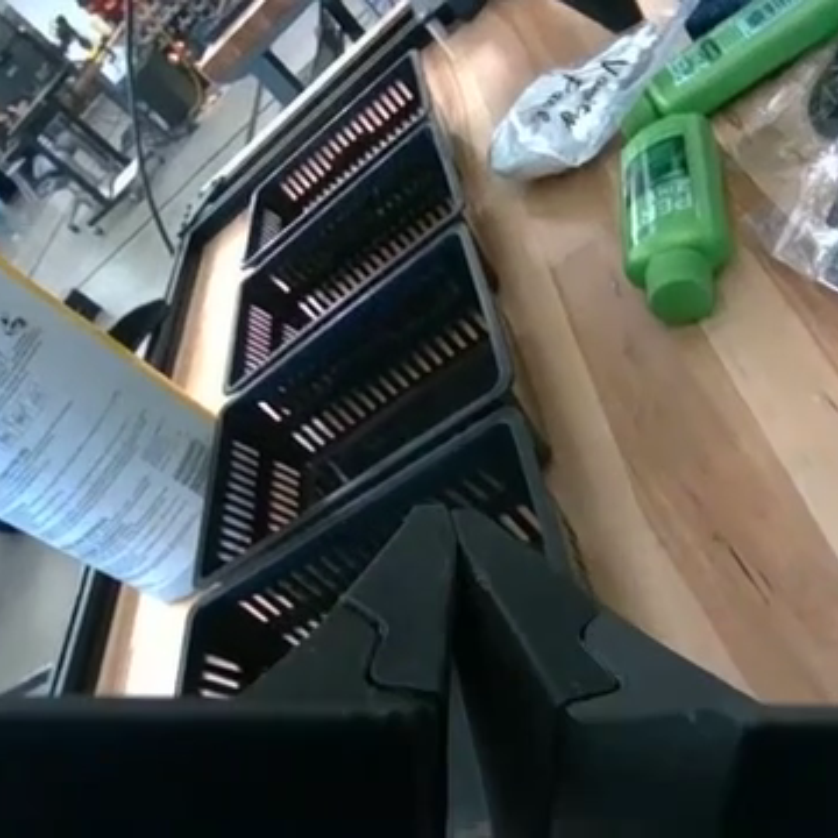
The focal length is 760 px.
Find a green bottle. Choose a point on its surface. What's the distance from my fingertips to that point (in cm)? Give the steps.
Where the fingertips would meet: at (454, 557), depth: about 11.0 cm
Green bottle: at (676, 229), depth: about 27.3 cm
Forward = object depth - fingertip depth = 27.3 - 11.0 = 16.3 cm
Right of the fingertips: about 9.6 cm
Down from the fingertips: about -9.0 cm
Distance = sqrt(forward^2 + right^2 + down^2) = sqrt(16.3^2 + 9.6^2 + (-9.0)^2) = 20.9 cm
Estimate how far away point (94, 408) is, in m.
0.35
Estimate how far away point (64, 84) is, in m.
5.04
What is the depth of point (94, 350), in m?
0.36
